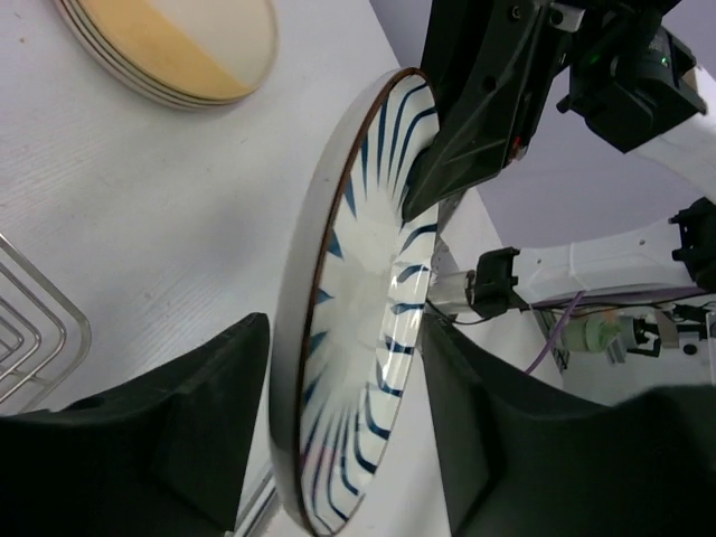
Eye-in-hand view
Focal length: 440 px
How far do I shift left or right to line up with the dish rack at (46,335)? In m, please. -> Left 0.231 m
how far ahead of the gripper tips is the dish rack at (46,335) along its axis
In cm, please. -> Roughly 8.9 cm
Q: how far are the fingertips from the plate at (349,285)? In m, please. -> Roughly 0.041 m
